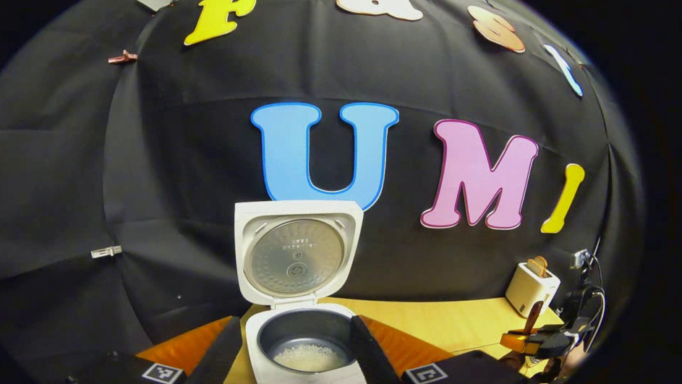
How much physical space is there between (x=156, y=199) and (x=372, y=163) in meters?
0.630

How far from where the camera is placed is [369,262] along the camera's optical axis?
0.617 m

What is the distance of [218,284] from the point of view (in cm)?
65.6

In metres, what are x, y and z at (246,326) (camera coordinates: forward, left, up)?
(0.349, 0.172, -0.295)

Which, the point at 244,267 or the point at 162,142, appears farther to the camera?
the point at 162,142

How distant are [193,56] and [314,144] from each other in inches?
18.80

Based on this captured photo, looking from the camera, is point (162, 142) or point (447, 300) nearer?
point (162, 142)

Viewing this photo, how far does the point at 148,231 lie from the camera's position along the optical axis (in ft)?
1.689

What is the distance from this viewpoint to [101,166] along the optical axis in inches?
15.84

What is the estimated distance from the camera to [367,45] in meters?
0.453

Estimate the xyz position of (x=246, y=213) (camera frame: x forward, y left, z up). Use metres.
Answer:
(0.340, 0.147, -0.037)

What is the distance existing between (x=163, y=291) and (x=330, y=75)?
879 millimetres

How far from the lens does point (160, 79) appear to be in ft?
1.523

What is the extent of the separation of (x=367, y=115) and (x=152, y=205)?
665 millimetres

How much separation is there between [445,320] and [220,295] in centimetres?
78.9

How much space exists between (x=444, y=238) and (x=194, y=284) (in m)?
0.810

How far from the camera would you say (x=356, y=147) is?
1.688ft

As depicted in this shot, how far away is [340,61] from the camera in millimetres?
465

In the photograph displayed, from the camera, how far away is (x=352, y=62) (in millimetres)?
465

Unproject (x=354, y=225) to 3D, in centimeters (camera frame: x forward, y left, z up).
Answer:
(44.5, -2.8, -7.4)

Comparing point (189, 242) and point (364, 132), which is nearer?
point (364, 132)

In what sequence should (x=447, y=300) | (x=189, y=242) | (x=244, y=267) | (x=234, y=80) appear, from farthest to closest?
(x=447, y=300)
(x=189, y=242)
(x=234, y=80)
(x=244, y=267)

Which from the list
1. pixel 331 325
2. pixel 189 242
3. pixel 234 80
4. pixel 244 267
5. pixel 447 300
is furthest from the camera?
pixel 447 300
